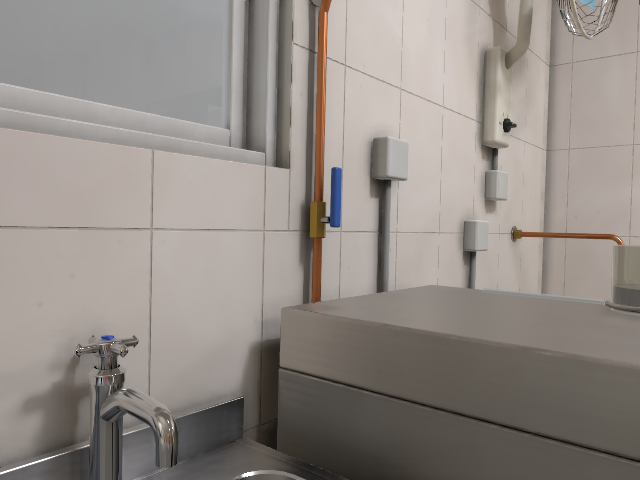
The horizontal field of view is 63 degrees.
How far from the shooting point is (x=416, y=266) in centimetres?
117.3

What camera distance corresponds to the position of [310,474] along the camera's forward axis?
0.654 m

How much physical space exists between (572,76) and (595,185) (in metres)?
0.391

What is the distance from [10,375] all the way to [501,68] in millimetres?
1311

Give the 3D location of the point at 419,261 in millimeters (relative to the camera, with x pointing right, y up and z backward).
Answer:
(225, -49, -1183)

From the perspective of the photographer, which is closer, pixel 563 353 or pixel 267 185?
pixel 563 353

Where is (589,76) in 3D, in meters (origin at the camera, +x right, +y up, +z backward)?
(0.921, 0.559, -1.790)

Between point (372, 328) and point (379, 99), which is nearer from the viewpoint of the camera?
point (372, 328)

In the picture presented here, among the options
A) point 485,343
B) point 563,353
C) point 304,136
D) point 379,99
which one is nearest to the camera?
point 563,353

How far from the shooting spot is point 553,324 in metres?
0.677

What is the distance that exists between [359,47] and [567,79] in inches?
46.69

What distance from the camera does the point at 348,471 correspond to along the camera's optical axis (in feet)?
2.261

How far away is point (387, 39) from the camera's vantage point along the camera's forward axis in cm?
104.9

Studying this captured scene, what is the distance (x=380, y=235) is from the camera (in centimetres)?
105.5

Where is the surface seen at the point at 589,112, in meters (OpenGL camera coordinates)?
(0.921, 0.436, -1.790)

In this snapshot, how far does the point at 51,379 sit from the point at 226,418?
256 mm

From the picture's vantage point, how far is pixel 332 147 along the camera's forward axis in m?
0.924

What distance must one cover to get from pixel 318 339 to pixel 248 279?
0.470 feet

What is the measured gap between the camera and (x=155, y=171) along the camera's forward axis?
0.652 m

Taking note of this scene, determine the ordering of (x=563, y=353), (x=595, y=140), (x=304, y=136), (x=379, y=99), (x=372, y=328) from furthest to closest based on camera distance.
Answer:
(x=595, y=140) → (x=379, y=99) → (x=304, y=136) → (x=372, y=328) → (x=563, y=353)

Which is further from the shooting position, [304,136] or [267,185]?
[304,136]

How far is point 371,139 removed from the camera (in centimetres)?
101.7

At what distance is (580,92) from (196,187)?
1.597m
